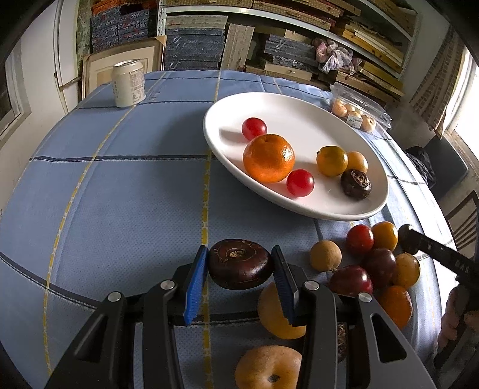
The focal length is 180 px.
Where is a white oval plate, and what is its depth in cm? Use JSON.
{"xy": [307, 126], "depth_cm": 28.0}
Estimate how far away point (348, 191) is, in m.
0.185
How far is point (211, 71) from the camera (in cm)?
42.0
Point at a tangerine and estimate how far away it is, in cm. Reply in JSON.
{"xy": [268, 157], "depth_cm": 15.1}
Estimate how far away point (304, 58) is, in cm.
90.9
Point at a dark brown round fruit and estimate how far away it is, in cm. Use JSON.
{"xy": [238, 264], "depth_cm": 9.9}
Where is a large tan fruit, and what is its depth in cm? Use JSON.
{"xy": [270, 312], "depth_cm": 9.7}
